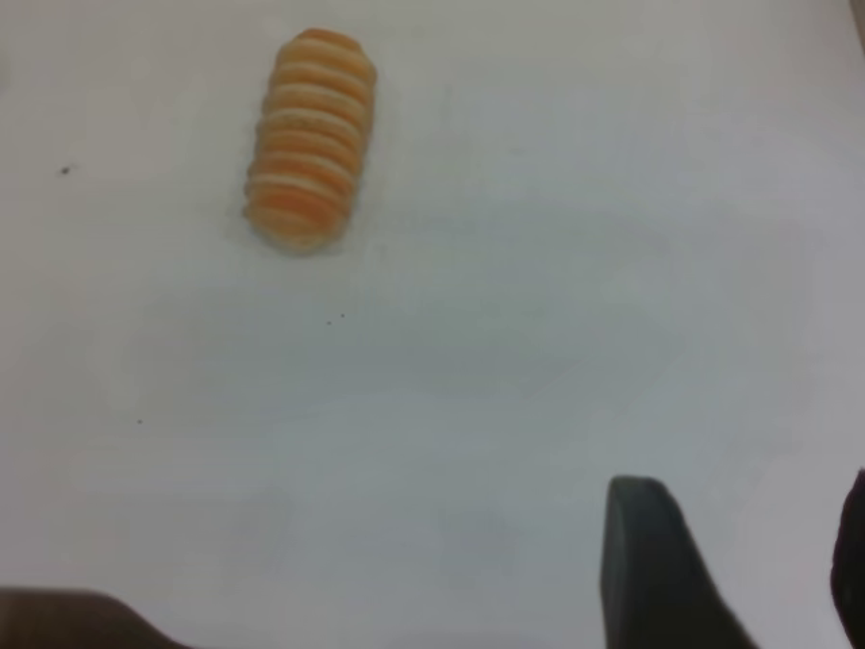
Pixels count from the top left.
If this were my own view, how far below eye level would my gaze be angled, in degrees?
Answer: 64
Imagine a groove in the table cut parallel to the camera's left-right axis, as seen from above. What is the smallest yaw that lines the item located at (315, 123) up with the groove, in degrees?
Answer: 85
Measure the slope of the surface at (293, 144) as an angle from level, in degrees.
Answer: 4
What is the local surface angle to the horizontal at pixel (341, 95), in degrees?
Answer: 20
